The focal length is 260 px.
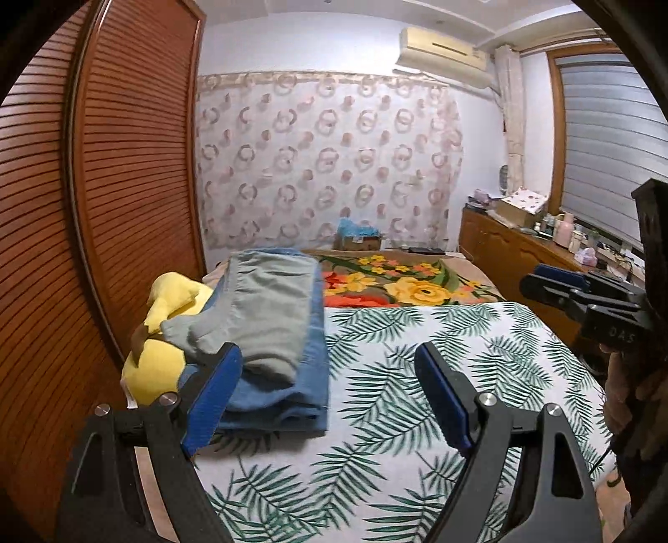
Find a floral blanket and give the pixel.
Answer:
(409, 280)

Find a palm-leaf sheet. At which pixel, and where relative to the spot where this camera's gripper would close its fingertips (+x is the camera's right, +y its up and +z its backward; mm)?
(390, 397), offset (81, -117, -172)

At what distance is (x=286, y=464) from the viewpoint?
213mm

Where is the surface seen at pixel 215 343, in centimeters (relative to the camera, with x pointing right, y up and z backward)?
(-11.1, -6.3, -23.4)

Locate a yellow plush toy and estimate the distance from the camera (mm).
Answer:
[154,370], 385 mm

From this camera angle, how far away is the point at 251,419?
21.1cm

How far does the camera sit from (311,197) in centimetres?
194.1

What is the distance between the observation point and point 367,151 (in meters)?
1.81

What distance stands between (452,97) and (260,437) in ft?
8.05

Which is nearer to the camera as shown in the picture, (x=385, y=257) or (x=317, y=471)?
(x=317, y=471)

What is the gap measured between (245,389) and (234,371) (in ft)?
0.42

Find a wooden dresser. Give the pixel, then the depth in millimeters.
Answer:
(522,247), 1350 millimeters

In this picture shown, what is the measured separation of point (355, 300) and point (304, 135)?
141.1cm

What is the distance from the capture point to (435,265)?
1373mm

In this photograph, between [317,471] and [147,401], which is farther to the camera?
[147,401]

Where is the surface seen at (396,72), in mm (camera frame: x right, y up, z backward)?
(552, 1664, -1520)

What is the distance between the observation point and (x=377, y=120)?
1.71 metres

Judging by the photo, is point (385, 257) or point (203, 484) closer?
point (203, 484)

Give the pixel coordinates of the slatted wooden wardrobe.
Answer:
(105, 209)

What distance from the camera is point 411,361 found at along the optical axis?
36.4cm

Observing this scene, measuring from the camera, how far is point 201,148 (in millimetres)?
1696

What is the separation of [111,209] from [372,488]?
79.1cm
